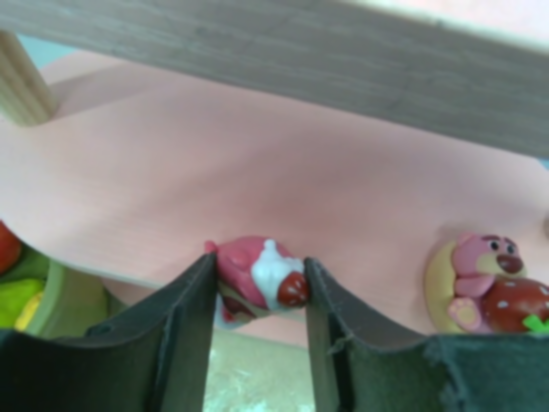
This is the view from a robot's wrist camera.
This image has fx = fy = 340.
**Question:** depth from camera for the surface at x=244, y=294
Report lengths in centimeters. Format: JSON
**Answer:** {"result_cm": 12.2}

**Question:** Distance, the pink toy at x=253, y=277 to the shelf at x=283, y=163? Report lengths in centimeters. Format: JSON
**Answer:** {"result_cm": 11.2}

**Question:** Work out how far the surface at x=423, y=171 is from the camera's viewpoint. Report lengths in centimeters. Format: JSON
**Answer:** {"result_cm": 23.3}

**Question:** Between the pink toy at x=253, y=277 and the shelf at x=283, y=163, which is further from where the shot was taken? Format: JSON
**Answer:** {"result": "shelf"}

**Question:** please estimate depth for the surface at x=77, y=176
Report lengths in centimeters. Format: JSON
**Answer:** {"result_cm": 19.4}

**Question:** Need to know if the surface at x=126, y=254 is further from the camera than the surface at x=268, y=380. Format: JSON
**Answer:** {"result": false}

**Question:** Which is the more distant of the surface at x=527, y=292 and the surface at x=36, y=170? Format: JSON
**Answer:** {"result": "surface at x=36, y=170"}

